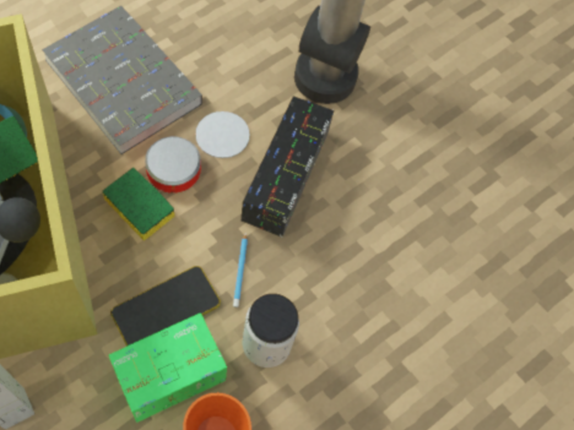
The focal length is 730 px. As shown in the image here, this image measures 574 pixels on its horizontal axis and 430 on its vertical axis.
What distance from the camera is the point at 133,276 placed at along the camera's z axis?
1.046 meters

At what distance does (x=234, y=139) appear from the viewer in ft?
3.800

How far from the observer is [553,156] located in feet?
3.951

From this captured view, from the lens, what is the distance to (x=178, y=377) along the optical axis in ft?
3.006

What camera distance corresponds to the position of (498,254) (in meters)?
1.121

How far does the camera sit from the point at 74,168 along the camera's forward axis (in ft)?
3.648

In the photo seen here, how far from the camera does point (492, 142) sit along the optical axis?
1.205 meters

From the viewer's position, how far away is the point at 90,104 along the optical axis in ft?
3.716

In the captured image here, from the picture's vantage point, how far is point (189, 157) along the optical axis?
3.610 ft
